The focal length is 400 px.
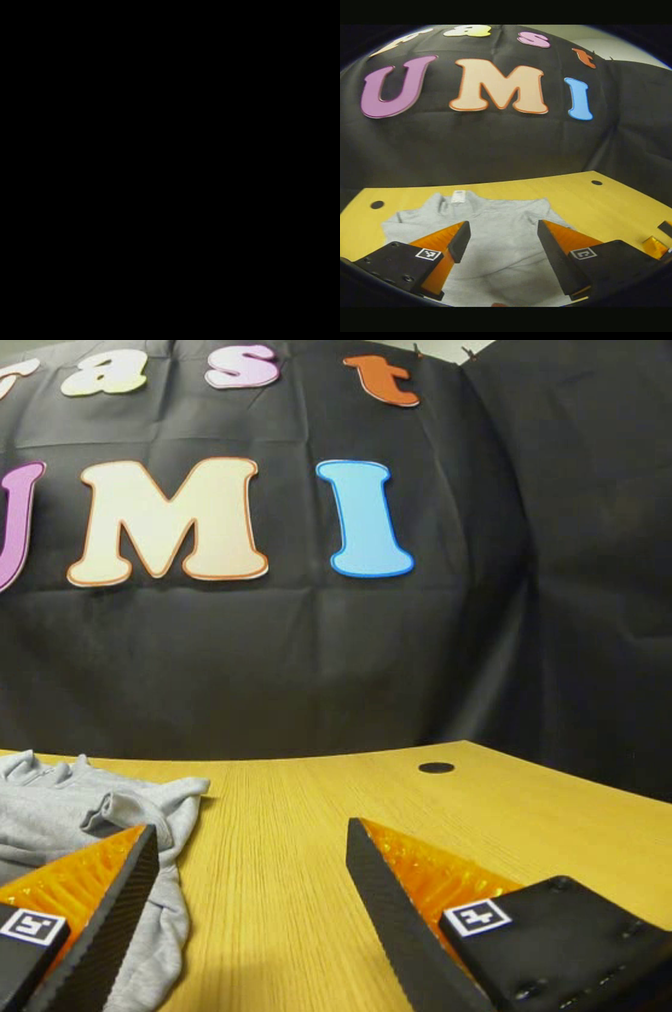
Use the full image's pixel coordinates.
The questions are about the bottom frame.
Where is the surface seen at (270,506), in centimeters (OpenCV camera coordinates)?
(-11.3, -37.0, 68.5)

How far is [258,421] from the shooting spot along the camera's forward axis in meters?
0.667

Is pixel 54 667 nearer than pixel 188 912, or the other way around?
pixel 188 912

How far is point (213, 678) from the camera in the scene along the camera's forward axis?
0.675 metres

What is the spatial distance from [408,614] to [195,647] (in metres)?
0.420

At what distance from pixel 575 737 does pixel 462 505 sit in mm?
670

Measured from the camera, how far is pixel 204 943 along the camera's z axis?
0.177 m

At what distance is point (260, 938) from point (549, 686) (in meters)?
0.911

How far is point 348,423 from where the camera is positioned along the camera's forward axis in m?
0.726

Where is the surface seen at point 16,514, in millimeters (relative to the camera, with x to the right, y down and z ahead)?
(-622, -369, 518)

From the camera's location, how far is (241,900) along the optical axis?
23.7 centimetres

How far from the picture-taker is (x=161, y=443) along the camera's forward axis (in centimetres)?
61.0

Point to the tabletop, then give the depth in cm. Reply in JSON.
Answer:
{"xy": [437, 768], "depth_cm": 61.8}

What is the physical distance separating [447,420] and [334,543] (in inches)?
22.72

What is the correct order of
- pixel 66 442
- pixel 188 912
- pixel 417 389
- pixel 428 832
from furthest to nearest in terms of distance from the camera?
pixel 417 389 → pixel 66 442 → pixel 428 832 → pixel 188 912

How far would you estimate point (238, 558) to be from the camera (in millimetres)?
672

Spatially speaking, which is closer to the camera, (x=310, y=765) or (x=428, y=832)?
(x=428, y=832)

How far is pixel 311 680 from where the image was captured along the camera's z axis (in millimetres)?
724
